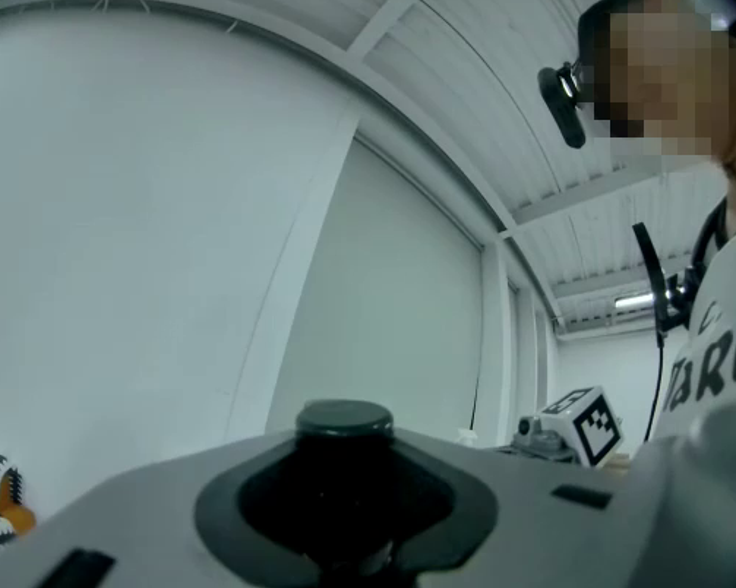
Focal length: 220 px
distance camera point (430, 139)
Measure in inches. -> 56.0 in
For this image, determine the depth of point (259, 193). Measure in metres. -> 0.609 m
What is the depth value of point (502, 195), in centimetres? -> 179.6 cm
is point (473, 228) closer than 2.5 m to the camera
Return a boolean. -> true
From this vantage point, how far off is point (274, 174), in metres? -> 0.658 m
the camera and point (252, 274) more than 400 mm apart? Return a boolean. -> true
